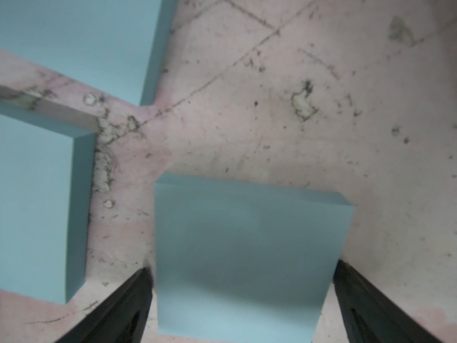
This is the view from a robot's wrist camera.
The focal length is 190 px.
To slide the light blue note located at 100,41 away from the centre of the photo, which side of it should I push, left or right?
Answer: right
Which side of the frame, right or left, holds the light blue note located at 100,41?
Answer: left
